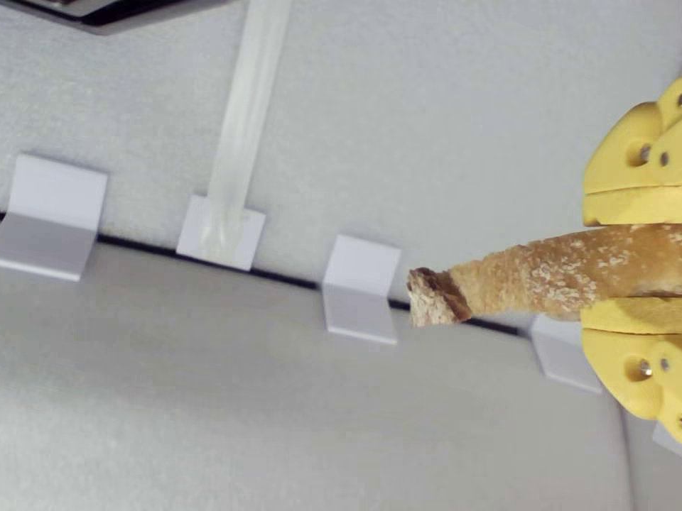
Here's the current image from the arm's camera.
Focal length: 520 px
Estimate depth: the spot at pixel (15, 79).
42.6 centimetres
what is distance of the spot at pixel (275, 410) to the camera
43.2 centimetres
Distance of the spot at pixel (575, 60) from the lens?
58.0 centimetres
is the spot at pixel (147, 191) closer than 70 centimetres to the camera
Yes
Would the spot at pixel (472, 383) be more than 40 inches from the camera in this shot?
No
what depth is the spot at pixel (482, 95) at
55.5 centimetres
